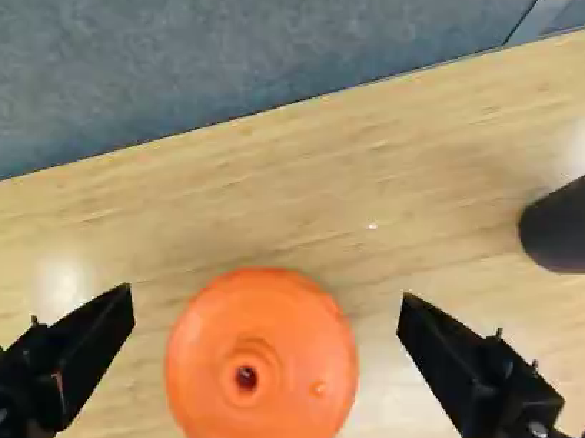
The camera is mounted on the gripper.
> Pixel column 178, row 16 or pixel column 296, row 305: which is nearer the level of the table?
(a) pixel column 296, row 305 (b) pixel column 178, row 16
b
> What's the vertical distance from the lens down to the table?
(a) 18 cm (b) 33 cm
b
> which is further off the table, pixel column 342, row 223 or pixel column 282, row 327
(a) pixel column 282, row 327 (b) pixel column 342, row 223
a
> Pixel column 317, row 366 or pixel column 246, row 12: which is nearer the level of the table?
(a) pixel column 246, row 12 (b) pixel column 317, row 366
a
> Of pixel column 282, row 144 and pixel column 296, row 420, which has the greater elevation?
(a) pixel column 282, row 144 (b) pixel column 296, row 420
b
